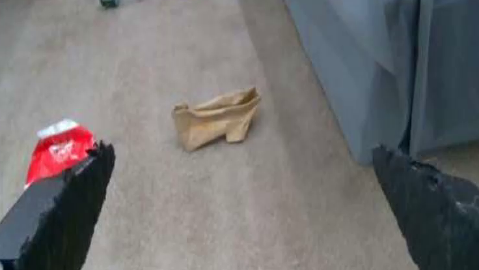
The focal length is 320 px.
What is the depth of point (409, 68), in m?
0.405
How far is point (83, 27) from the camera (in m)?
1.095
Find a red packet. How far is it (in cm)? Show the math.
Location: (56, 149)
Opposite edges: (30, 162), (90, 131)
Span in pixels = √((90 − 30)² + (162 − 131)²) = 68 px
Actual span ≈ 13.9 cm
Depth = focal length × actual span / span in pixels = 320 × 13.9 / 68 = 65.4 cm
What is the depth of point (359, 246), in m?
0.508
